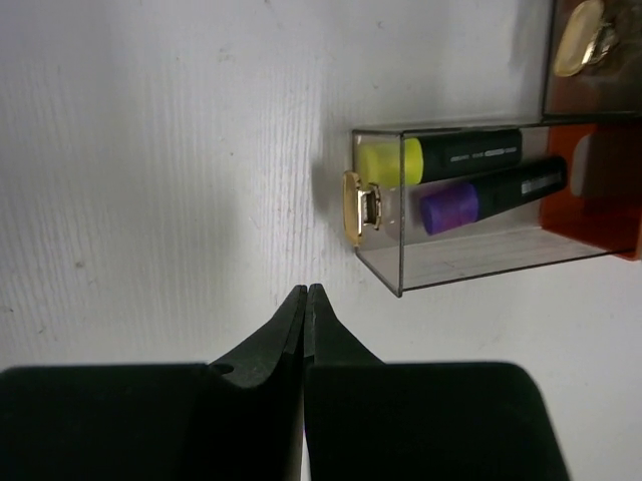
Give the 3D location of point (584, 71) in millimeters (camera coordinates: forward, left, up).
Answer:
(238, -159, 104)

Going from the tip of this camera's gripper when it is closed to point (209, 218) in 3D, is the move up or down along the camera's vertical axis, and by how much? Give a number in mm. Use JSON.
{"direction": "up", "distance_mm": 33}

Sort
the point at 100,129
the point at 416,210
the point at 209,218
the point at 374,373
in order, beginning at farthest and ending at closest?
1. the point at 416,210
2. the point at 209,218
3. the point at 100,129
4. the point at 374,373

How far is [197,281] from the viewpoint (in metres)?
0.230

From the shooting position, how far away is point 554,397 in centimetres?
35.5

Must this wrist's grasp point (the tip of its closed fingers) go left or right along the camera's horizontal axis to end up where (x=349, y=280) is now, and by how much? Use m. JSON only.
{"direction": "right", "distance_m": 0.023}

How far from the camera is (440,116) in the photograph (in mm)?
245

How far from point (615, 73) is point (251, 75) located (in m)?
0.210

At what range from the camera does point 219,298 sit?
237 mm

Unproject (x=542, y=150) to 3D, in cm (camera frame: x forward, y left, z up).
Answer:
(27.3, -15.2, 6.4)

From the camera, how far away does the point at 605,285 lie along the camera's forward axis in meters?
0.333

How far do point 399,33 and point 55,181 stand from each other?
200 mm

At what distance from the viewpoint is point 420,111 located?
0.240 meters

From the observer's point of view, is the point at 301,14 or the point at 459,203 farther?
the point at 459,203

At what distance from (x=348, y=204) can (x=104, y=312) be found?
0.149 meters

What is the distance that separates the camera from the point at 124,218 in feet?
0.686

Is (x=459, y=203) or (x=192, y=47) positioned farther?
(x=459, y=203)

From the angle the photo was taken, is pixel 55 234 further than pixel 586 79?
No

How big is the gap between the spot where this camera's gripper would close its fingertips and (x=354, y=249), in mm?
108

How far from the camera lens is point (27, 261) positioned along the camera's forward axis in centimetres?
20.1

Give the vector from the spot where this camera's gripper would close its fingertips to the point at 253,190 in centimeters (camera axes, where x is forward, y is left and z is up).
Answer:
(7.6, 3.4, 4.9)

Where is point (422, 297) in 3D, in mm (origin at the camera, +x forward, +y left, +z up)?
(280, -70, -38)

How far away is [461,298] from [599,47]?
17.6 centimetres

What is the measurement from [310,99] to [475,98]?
0.354 feet

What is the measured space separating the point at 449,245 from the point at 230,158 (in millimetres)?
155

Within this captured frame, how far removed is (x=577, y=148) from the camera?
0.268m

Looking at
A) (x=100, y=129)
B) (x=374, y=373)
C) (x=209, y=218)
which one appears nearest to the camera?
(x=374, y=373)
